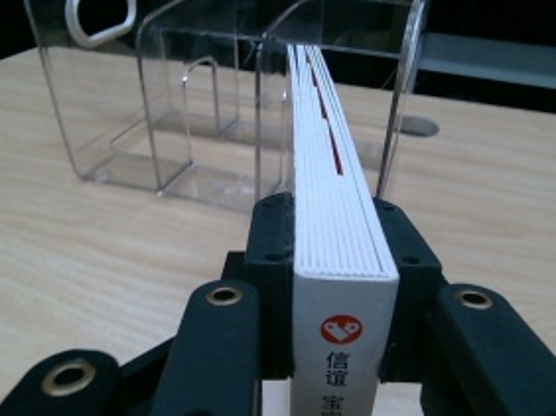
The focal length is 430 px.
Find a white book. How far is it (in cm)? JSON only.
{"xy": [346, 278], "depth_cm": 7.0}
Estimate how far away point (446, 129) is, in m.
0.430
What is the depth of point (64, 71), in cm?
30.5
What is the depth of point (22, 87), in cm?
49.9
